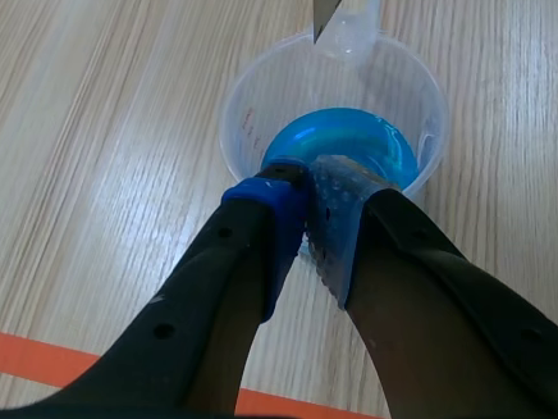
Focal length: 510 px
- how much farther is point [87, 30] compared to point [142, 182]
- 62 mm, approximately.
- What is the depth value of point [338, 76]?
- It's roughly 241 mm from the lens.
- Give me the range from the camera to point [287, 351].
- It's about 256 mm away.
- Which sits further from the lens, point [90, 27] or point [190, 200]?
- Point [90, 27] is further away.
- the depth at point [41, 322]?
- Approximately 282 mm.
